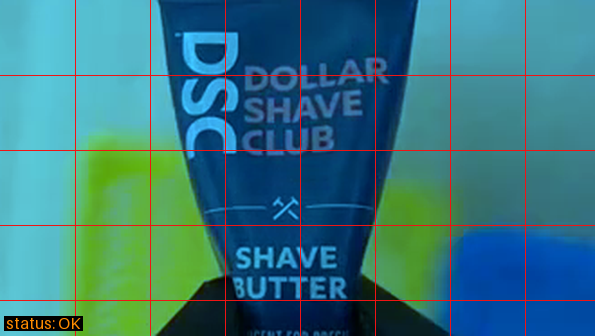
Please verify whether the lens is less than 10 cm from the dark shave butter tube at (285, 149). yes
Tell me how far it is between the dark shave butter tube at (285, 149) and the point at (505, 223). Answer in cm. 13.2
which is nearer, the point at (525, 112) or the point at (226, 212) point at (226, 212)
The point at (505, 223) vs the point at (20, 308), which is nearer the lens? point at (505, 223)
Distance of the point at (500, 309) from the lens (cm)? 19.8
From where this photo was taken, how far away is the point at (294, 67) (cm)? 8.5
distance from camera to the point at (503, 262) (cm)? 19.7
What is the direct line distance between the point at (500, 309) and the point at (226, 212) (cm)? 14.2
